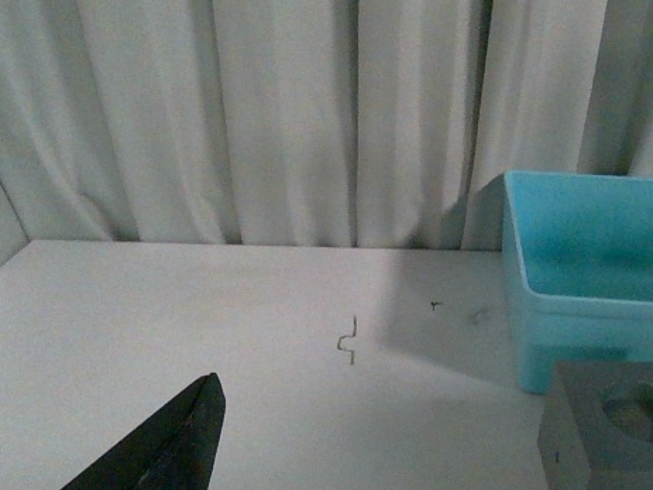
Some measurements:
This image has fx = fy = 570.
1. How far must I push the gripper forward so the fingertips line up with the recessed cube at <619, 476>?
The recessed cube at <619, 476>: 0.13 meters.
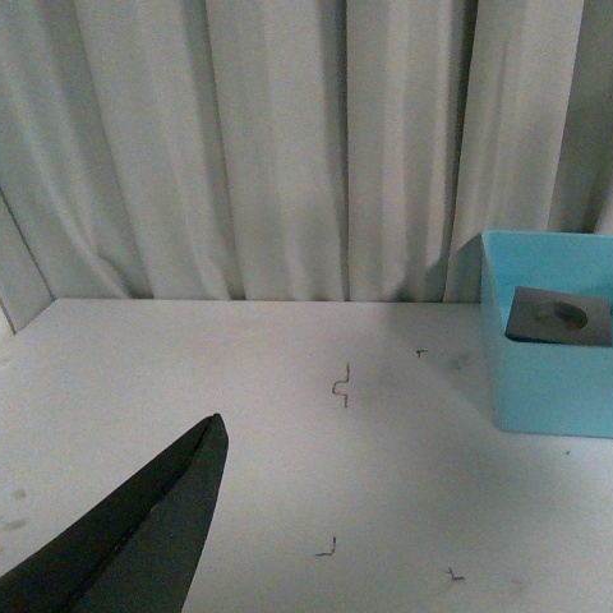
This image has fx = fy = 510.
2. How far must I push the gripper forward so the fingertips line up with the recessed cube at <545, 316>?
The recessed cube at <545, 316>: 0.34 meters.
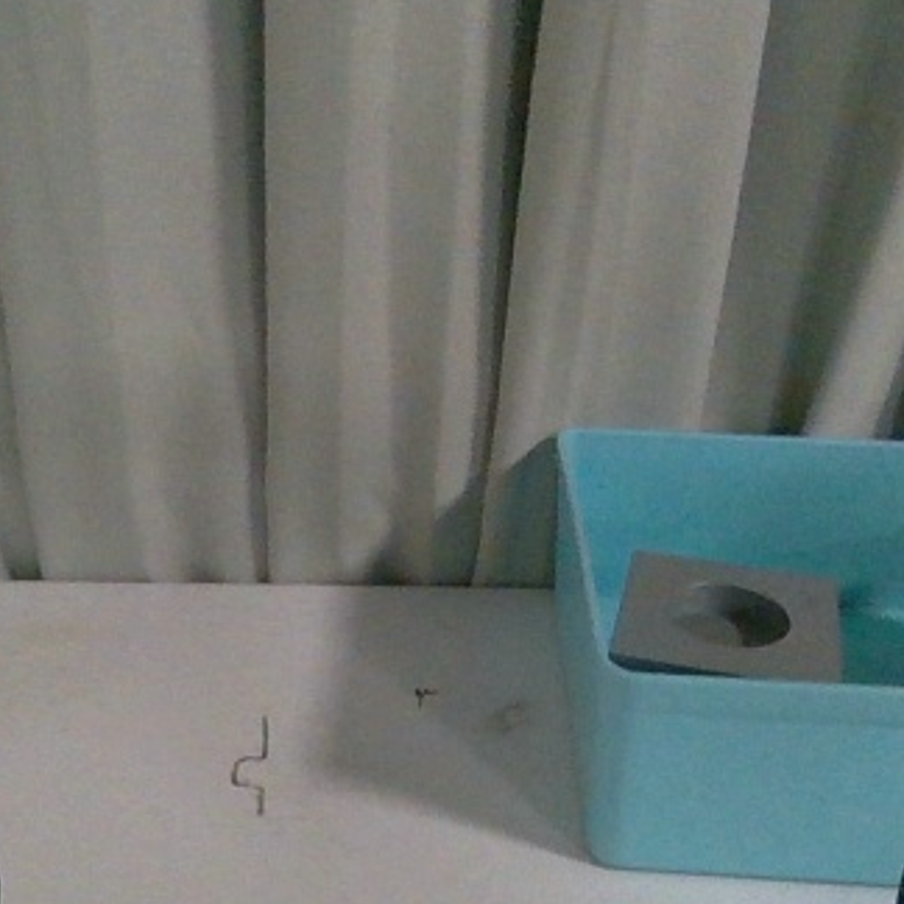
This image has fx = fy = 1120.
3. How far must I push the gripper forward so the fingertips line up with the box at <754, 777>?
The box at <754, 777>: 0.26 meters.
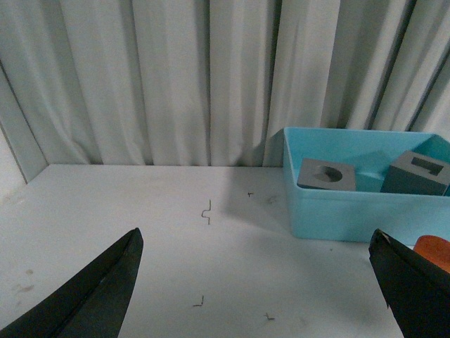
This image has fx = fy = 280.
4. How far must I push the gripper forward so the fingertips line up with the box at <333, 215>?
The box at <333, 215>: 0.26 meters.
